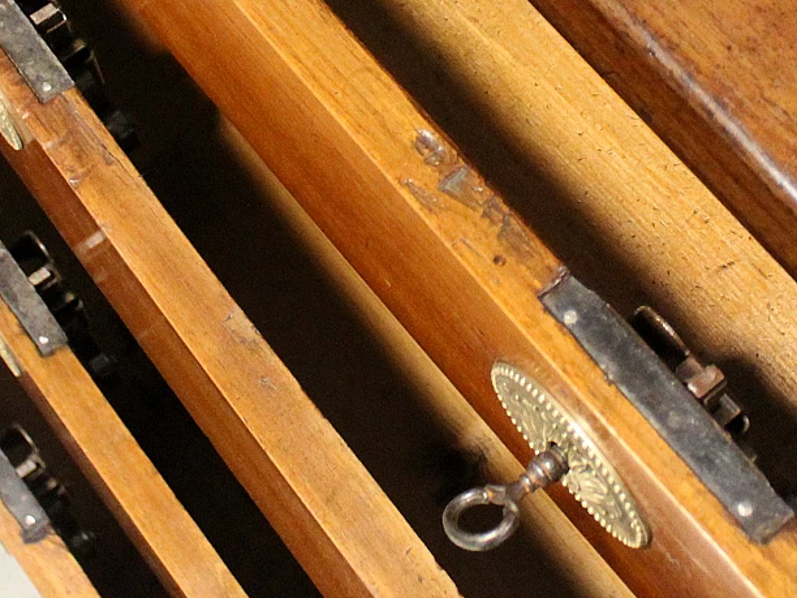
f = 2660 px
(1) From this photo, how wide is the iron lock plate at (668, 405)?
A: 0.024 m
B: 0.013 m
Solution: B
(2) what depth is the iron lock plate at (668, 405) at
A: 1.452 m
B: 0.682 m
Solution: B
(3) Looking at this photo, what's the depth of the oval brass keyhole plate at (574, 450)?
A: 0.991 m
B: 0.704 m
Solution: B
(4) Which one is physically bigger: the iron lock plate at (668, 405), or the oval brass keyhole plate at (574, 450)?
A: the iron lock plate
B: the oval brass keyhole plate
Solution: A
